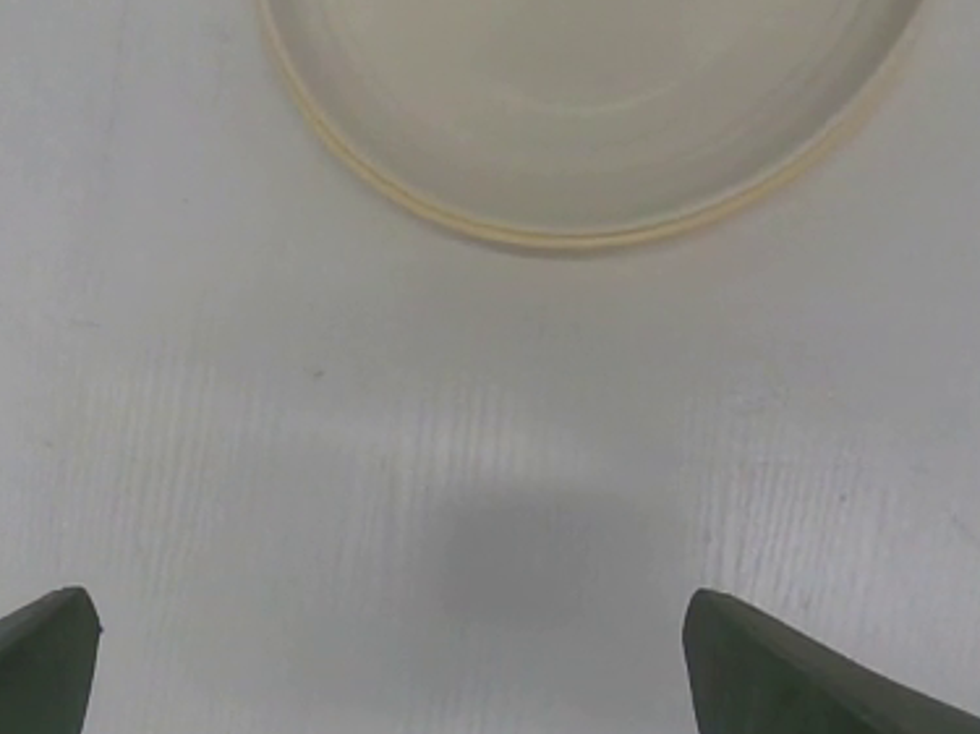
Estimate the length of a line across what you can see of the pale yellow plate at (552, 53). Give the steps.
Actual size ≈ 17.5 cm
Opposite edges: (278, 56), (892, 56)
Size in pixels = 892 - 278 = 614 px
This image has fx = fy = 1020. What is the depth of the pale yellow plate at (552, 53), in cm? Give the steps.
Depth = focal length · actual size / size in pixels = 1020 · 17.5 / 614 = 29.1 cm
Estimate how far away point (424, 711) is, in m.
0.330
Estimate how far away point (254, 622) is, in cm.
34.1
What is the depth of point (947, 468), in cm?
29.8
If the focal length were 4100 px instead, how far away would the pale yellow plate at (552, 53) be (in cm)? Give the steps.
Depth = focal length · actual size / size in pixels = 4100 · 17.5 / 614 = 116.9 cm
